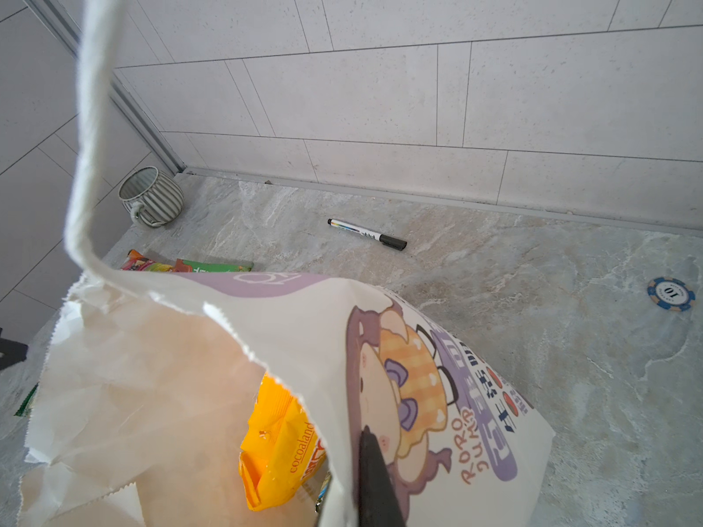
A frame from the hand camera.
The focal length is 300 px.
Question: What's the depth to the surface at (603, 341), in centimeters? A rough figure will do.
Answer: ~31 centimeters

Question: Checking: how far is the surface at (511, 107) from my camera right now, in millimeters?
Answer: ~368 millimeters

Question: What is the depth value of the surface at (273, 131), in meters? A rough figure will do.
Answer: ~0.56 meters

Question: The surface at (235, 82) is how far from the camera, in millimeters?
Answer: ~510 millimeters

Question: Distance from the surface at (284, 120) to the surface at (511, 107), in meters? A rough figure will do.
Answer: ~0.35 meters

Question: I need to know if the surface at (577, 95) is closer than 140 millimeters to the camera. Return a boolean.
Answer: False

